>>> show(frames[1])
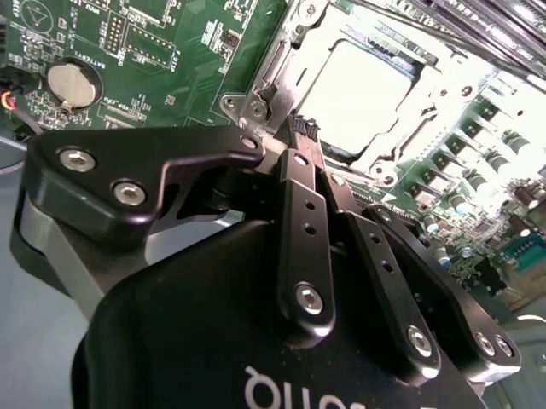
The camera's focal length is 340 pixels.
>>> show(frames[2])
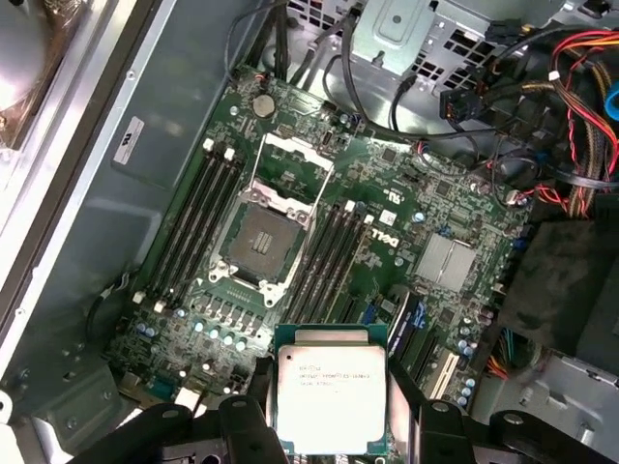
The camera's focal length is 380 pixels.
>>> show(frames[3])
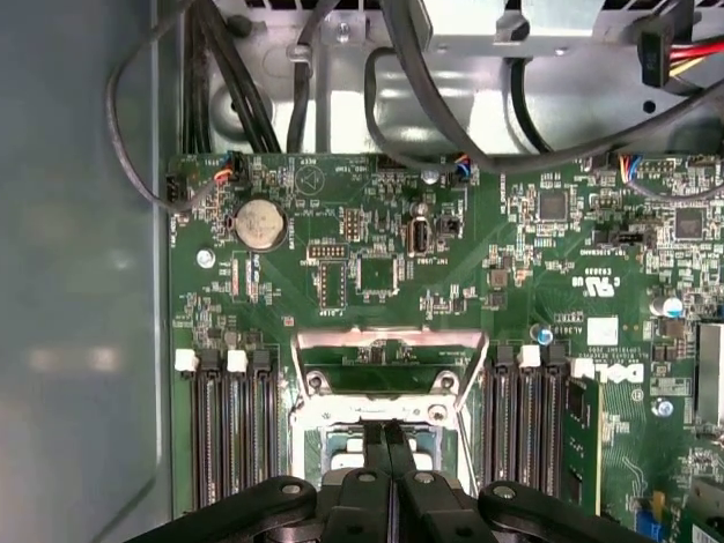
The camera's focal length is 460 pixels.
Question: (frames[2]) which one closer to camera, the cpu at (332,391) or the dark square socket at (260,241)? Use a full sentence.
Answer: Between the cpu at (332,391) and the dark square socket at (260,241), the one closer to the camera is the cpu.

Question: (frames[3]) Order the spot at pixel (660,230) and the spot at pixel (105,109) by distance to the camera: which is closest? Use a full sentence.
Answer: The nearer to the camera, of the spot at pixel (660,230) and the spot at pixel (105,109), is the spot at pixel (105,109).

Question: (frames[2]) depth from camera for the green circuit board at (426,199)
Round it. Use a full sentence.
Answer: The photo places the green circuit board at (426,199) at a depth of 35 centimetres.

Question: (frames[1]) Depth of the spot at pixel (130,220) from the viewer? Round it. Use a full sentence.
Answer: The camera is separated from the spot at pixel (130,220) by 7 centimetres.

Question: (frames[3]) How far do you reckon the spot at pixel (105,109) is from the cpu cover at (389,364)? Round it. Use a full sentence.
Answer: The vector from the spot at pixel (105,109) to the cpu cover at (389,364) has a length of 14 centimetres.

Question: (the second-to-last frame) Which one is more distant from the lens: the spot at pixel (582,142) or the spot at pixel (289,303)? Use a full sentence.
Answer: Of the two, the spot at pixel (582,142) and the spot at pixel (289,303), the farther is the spot at pixel (289,303).

